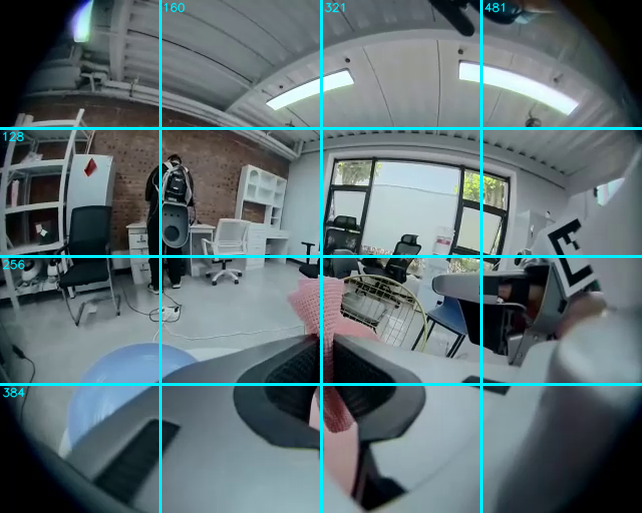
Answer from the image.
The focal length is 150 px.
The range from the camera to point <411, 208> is 2.38 m.
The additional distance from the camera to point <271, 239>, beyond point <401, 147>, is 1.24 m.
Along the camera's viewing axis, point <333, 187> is 3.10 m out.
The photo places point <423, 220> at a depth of 2.30 m.
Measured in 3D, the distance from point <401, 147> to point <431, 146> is 0.50 m.
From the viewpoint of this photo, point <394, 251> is 2.28 m away.
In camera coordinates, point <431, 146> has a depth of 1.78 m.
